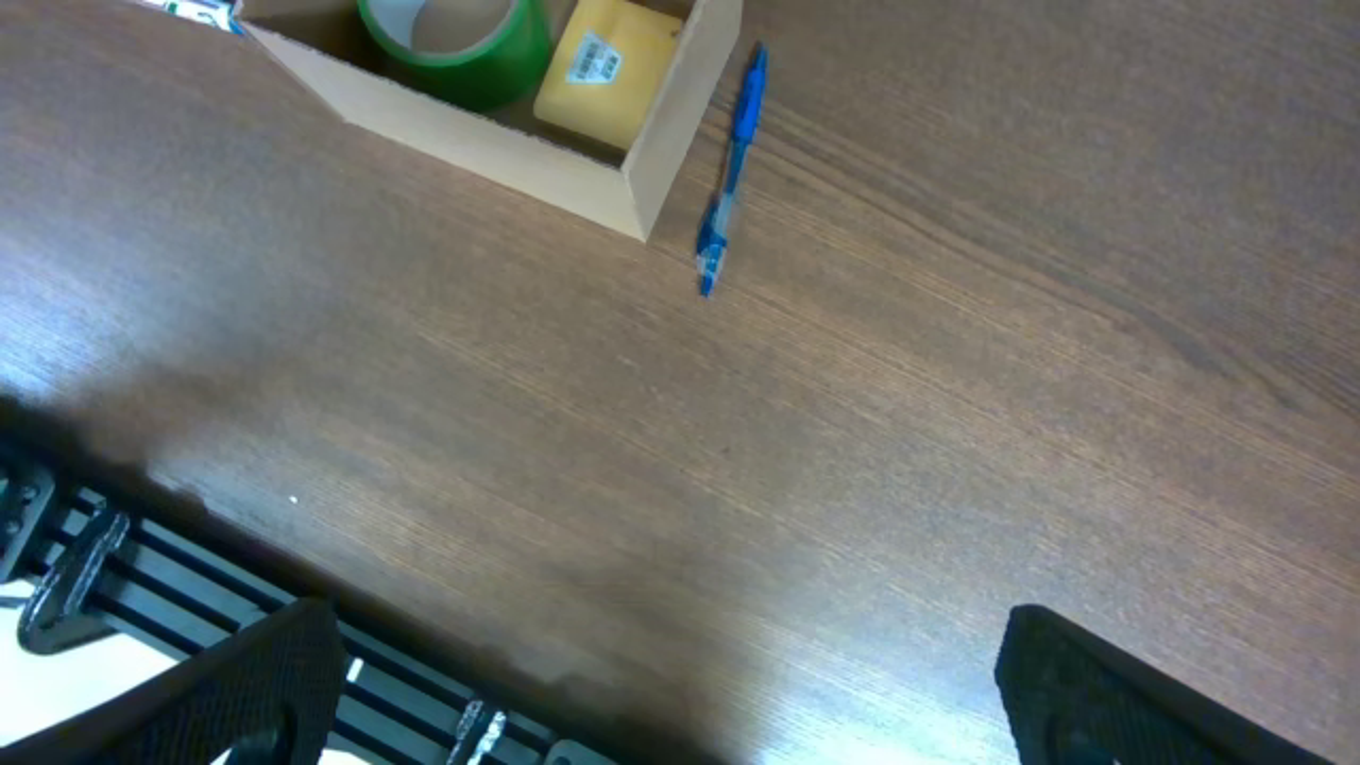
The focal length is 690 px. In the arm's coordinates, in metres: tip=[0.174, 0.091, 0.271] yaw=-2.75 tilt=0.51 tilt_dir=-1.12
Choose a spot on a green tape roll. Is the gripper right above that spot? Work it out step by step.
Green tape roll: pixel (483, 75)
Spot straight below the gripper: (692, 486)
Offset right in the image ≈ -0.113 m
Offset up in the image ≈ 0.217 m
Image right, in the arm's axes = (cos(yaw), sin(yaw)) = (cos(-2.75), sin(-2.75)) = (-0.924, -0.382)
Image up, in the arm's axes = (-sin(yaw), cos(yaw)) = (0.382, -0.924)
Move = offset right · image right + offset up · image up = -0.113 · (-0.924, -0.382) + 0.217 · (0.382, -0.924) = (0.187, -0.157) m
Target = tip + move = (0.174, 0.091) + (0.187, -0.157) = (0.361, -0.066) m
Distance to move = √(0.187² + (-0.157)²) = 0.244 m
Lined up (within 0.02 m)? 0.244 ≥ 0.02, so no
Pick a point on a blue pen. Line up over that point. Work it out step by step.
Blue pen: pixel (753, 88)
Spot straight below the gripper: (692, 486)
Offset right in the image ≈ 0.032 m
Offset up in the image ≈ 0.222 m
Image right, in the arm's axes = (cos(yaw), sin(yaw)) = (cos(-2.75), sin(-2.75)) = (-0.924, -0.382)
Image up, in the arm's axes = (-sin(yaw), cos(yaw)) = (0.382, -0.924)
Move = offset right · image right + offset up · image up = 0.032 · (-0.924, -0.382) + 0.222 · (0.382, -0.924) = (0.055, -0.217) m
Target = tip + move = (0.174, 0.091) + (0.055, -0.217) = (0.229, -0.126) m
Distance to move = √(0.055² + (-0.217)²) = 0.224 m
Lined up already (within 0.02 m)? 0.224 ≥ 0.02, so no
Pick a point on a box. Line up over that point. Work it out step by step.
Box: pixel (606, 183)
Spot straight below the gripper: (692, 486)
Offset right in the image ≈ -0.039 m
Offset up in the image ≈ 0.141 m
Image right, in the arm's axes = (cos(yaw), sin(yaw)) = (cos(-2.75), sin(-2.75)) = (-0.924, -0.382)
Image up, in the arm's axes = (-sin(yaw), cos(yaw)) = (0.382, -0.924)
Move = offset right · image right + offset up · image up = -0.039 · (-0.924, -0.382) + 0.141 · (0.382, -0.924) = (0.090, -0.115) m
Target = tip + move = (0.174, 0.091) + (0.090, -0.115) = (0.264, -0.024) m
Distance to move = √(0.090² + (-0.115)²) = 0.146 m
Lined up already (within 0.02 m)? 0.146 ≥ 0.02, so no
